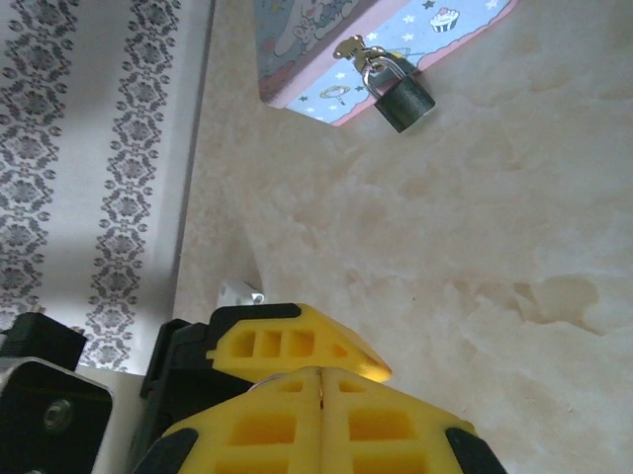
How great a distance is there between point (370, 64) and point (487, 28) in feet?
0.245

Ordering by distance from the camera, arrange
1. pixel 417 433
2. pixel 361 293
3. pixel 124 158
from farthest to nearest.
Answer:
1. pixel 124 158
2. pixel 361 293
3. pixel 417 433

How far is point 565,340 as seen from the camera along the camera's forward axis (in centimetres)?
19.4

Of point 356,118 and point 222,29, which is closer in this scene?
point 356,118

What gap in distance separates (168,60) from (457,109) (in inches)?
20.62

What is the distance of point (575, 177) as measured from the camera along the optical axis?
19.7 centimetres

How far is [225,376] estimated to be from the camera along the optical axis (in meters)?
0.144

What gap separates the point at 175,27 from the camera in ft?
2.002

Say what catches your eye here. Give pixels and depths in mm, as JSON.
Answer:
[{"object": "tiny dark padlock", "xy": [403, 96], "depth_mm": 259}]

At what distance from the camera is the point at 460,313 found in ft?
0.780

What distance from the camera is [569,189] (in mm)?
198

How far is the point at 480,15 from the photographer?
9.04 inches

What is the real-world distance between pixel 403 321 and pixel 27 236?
52.7 cm

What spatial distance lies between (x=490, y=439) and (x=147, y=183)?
0.579m

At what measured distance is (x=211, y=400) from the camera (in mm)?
153

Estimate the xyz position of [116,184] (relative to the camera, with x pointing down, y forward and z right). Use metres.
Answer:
(-0.087, 0.588, -0.305)

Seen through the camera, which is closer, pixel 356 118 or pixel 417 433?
pixel 417 433

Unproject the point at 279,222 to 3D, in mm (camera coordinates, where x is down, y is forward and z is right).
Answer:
(-19, 397, -38)
